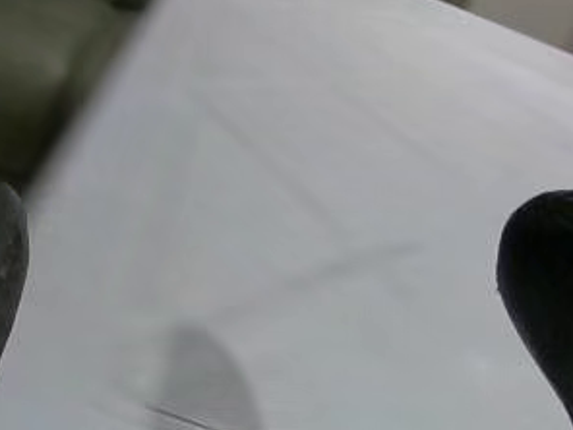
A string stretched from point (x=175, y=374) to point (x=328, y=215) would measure 0.12m.
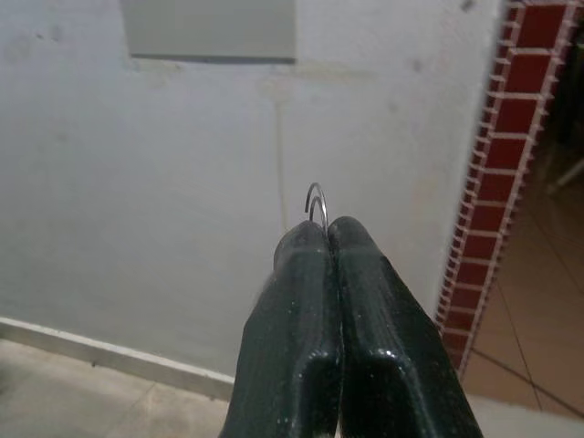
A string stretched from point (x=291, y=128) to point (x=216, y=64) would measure 0.16m.
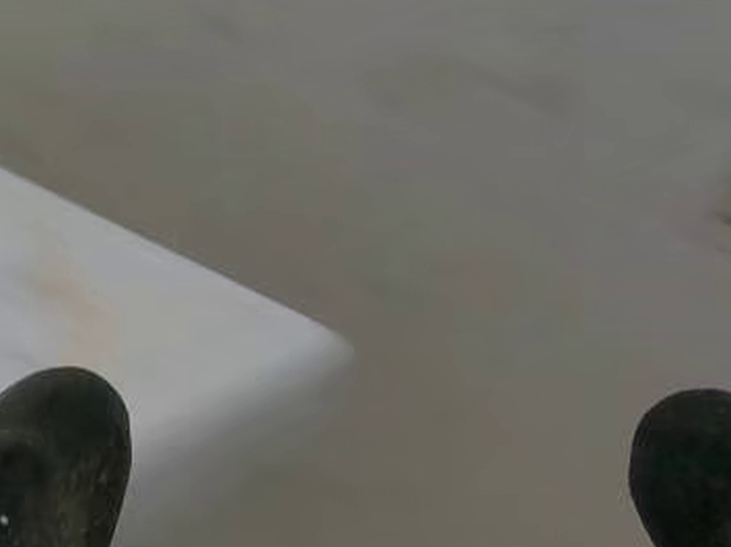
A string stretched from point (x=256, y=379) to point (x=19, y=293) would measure 0.11m.
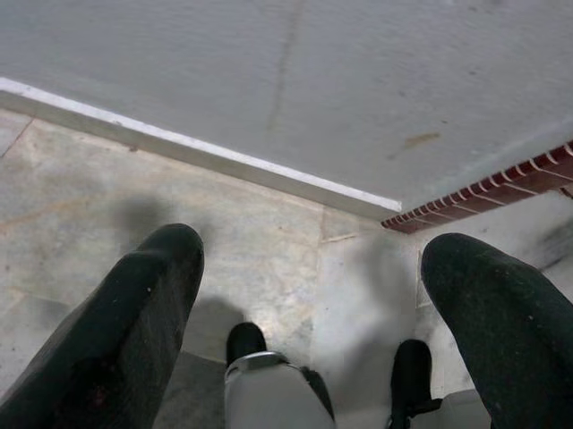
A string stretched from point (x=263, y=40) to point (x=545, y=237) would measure 0.78m.
